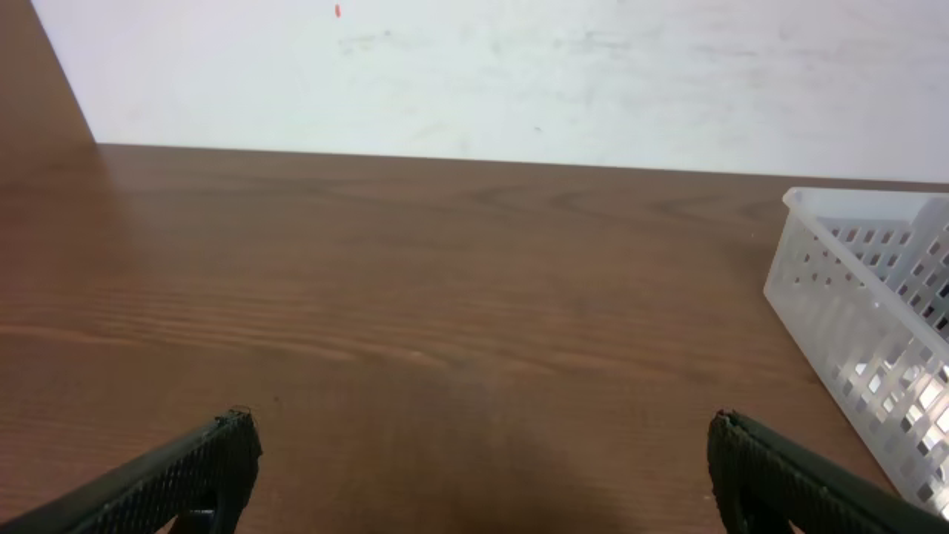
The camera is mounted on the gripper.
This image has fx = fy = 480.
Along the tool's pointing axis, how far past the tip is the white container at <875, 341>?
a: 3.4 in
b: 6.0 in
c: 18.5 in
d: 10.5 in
b
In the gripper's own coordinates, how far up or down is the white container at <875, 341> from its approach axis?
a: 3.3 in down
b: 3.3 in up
a
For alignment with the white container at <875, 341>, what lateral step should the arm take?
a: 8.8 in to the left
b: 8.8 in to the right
b
